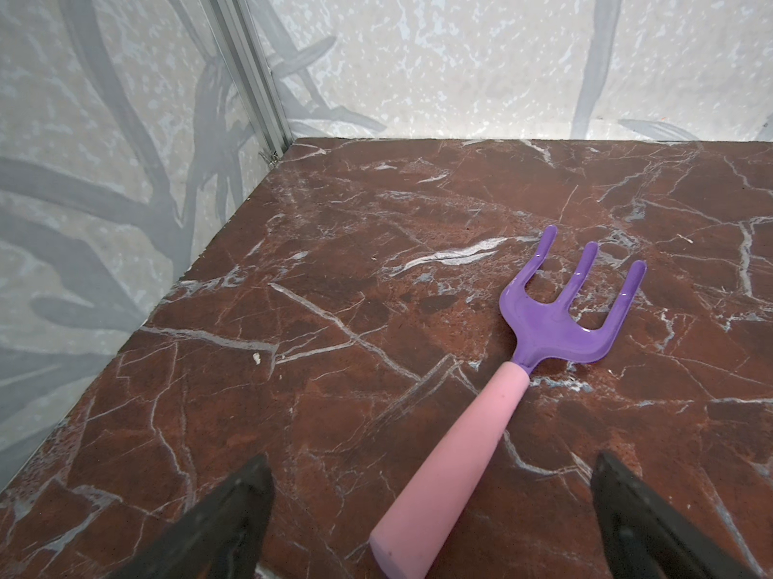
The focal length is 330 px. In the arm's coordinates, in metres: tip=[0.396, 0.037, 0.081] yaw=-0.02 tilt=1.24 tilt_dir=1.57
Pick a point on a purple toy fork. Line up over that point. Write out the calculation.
Purple toy fork: at (411, 531)
Spot straight below the gripper: (435, 520)
Gap right in the picture: about -0.009 m
Gap up in the picture: about -0.004 m
Picture right, in the arm's axes = (cos(yaw), sin(yaw)) = (cos(-0.02), sin(-0.02)) = (1.000, -0.020)
Picture up, in the arm's axes = (-sin(yaw), cos(yaw)) = (0.020, 1.000)
Move = gap right * picture right + gap up * picture up = -0.009 * (1.000, -0.020) + (-0.004) * (0.020, 1.000) = (-0.009, -0.004) m
New position = tip + move = (0.396, 0.037) + (-0.009, -0.004) = (0.387, 0.033) m
Length of the move = sqrt((-0.009)^2 + (-0.004)^2) = 0.010 m
Already lined up (within 0.02 m)? 0.010 < 0.02, so yes
